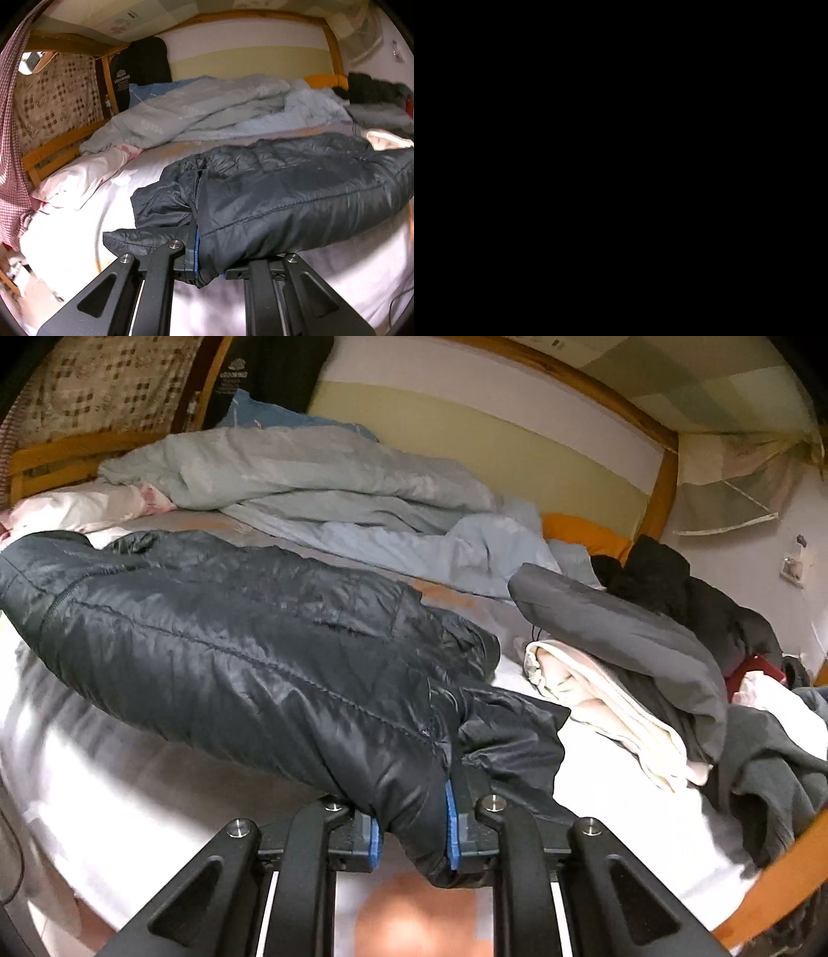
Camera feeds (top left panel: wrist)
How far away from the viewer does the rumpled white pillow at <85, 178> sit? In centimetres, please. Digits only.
43.6

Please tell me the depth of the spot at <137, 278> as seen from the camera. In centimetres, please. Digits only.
6.4

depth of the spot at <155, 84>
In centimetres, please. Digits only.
102.9

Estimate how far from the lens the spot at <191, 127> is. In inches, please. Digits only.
29.6

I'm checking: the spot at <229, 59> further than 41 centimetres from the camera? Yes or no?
yes

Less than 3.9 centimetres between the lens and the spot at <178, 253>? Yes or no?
no

